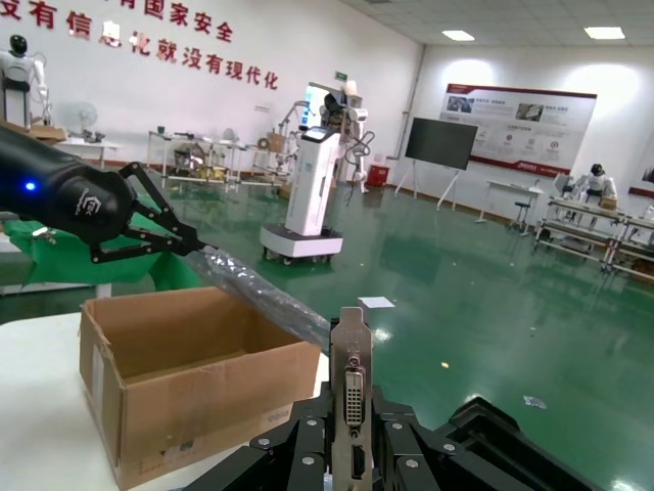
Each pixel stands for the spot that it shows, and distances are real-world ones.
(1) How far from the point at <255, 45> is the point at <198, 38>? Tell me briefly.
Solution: 0.858 m or so.
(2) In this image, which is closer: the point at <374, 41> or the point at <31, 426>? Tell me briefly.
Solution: Pretty sure it's the point at <31, 426>.
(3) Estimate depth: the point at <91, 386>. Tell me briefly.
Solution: About 0.610 m.
